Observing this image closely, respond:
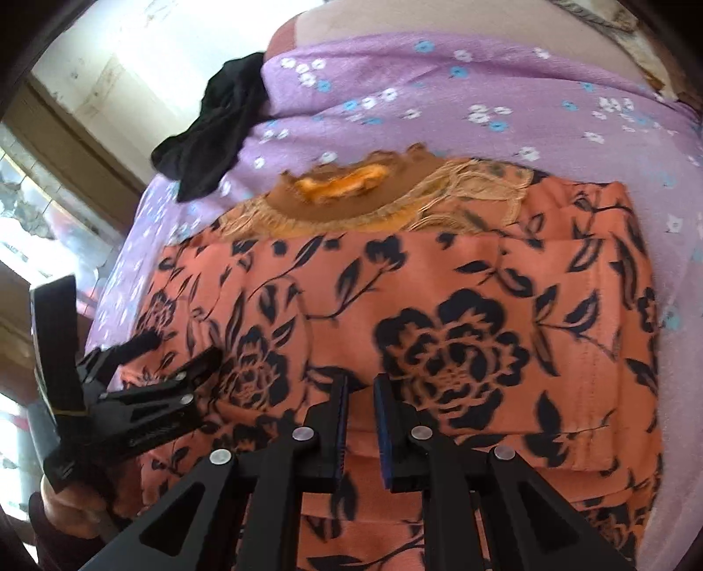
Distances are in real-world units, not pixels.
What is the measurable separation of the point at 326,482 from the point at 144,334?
9.45 inches

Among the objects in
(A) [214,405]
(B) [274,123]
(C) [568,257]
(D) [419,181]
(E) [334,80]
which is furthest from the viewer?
(B) [274,123]

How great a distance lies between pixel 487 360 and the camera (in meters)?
0.112

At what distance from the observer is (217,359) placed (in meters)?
0.168

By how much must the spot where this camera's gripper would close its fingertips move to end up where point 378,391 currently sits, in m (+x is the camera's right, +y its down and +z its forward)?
(0.008, -0.004, -0.024)

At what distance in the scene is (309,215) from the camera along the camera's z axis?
0.683 feet

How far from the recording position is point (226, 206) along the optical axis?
29.6 centimetres

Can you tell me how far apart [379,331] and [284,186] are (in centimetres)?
18.3

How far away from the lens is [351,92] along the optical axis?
0.310 meters

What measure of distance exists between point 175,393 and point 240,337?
0.193ft

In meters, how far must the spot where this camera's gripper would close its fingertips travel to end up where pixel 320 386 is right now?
0.019

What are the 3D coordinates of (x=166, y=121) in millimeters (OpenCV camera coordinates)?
(-684, -680, 611)

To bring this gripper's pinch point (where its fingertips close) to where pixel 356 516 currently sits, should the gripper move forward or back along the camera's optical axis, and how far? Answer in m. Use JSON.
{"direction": "back", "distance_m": 0.030}

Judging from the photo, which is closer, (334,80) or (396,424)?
(396,424)

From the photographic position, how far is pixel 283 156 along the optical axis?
0.293 meters

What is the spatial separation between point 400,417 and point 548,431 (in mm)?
70

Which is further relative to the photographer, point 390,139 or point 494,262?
point 390,139

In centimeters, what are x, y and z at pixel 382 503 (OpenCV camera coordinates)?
(1.2, 8.7, 9.9)

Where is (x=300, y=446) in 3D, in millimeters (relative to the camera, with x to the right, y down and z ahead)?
(-16, 40, 72)

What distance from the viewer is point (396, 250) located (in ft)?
0.481

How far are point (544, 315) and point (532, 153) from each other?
159 mm

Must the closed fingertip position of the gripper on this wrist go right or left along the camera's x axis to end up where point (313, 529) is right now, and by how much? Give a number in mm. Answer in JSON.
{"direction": "left", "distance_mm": 23}

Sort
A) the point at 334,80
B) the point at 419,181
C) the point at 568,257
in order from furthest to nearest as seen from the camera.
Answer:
the point at 334,80 > the point at 419,181 > the point at 568,257

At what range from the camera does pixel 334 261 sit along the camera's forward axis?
0.159 meters

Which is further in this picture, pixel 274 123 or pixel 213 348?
pixel 274 123

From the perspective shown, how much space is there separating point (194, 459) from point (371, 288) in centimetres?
17.3

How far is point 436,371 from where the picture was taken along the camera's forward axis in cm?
11.8
